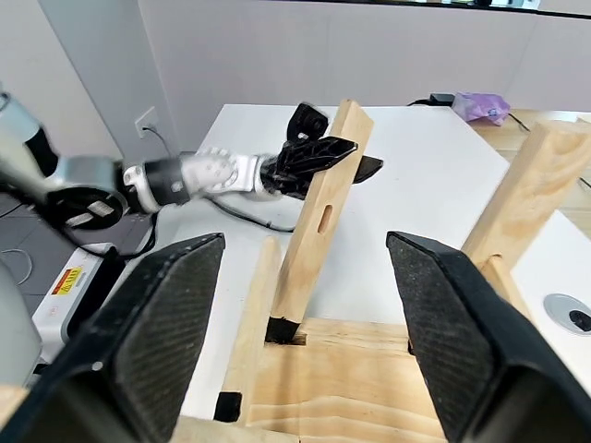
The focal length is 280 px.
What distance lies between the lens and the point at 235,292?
1.200 feet

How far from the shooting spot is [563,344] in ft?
1.02

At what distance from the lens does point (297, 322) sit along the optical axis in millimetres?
292

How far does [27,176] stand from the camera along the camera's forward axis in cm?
25.9

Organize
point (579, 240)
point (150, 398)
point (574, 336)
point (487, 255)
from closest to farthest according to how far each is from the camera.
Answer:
point (150, 398), point (487, 255), point (574, 336), point (579, 240)

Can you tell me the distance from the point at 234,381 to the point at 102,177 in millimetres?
258

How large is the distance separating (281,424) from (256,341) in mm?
101

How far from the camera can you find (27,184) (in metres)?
0.26

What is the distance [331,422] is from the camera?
24.0cm

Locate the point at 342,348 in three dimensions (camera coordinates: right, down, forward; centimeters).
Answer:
(4.2, 12.4, 29.5)

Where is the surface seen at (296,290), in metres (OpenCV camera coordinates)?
(-0.005, 0.058, 0.273)

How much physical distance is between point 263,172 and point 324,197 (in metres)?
0.11

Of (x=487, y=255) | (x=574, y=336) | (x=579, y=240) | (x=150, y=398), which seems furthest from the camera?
(x=579, y=240)

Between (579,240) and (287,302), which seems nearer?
(287,302)

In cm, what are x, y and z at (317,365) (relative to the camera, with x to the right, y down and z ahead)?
(1.5, 13.4, 27.9)

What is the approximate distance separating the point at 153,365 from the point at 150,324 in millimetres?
10

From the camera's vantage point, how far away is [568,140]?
0.558 ft

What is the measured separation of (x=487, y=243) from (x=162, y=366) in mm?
231

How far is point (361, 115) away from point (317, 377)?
24.8 centimetres

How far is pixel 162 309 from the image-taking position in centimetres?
6.3

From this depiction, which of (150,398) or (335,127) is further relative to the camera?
(335,127)

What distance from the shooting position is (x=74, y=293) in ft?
2.44

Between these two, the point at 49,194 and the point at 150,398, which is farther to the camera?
the point at 49,194
